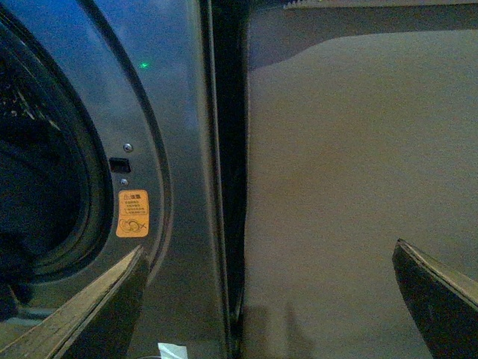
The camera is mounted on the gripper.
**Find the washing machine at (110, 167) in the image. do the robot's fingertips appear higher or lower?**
Lower.

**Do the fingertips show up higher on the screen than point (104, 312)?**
Yep.

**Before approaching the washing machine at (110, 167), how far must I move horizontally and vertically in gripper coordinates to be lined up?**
Left 12.2 cm, down 5.0 cm.

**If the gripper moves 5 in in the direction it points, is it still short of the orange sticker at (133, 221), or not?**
Yep.

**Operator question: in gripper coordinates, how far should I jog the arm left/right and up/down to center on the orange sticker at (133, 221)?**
Left 11.2 cm, down 10.7 cm.

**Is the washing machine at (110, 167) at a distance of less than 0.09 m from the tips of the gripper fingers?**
Nope.

